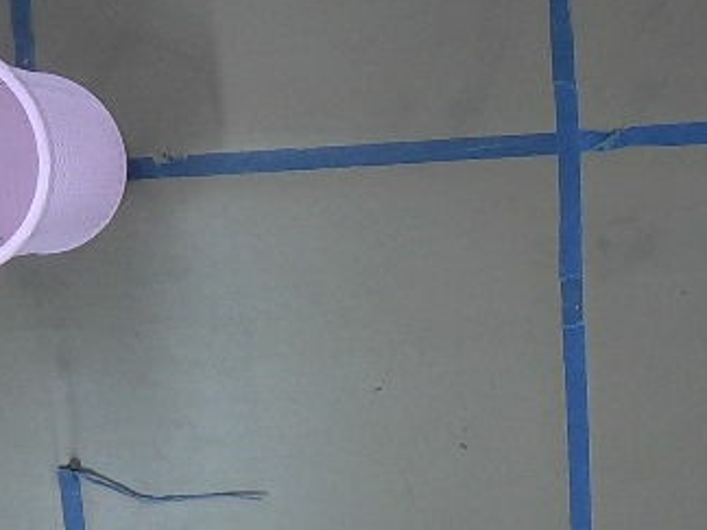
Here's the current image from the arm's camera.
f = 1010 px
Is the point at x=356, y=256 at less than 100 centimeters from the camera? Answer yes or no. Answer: yes
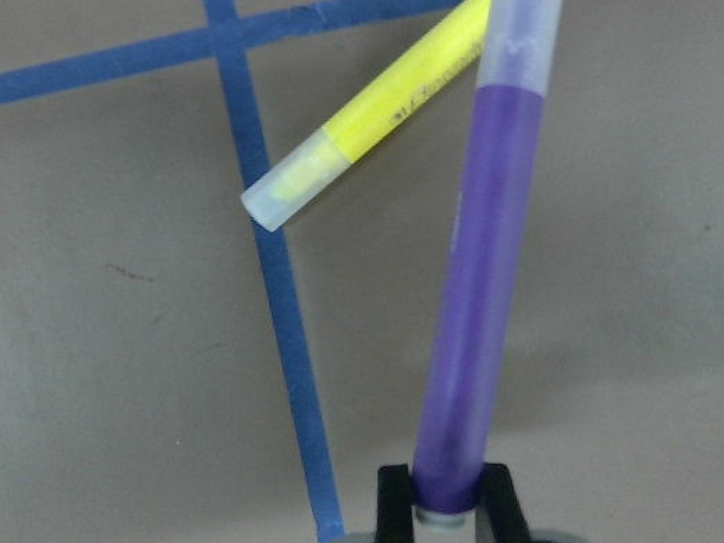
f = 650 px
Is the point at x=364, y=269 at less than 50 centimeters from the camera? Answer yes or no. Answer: yes
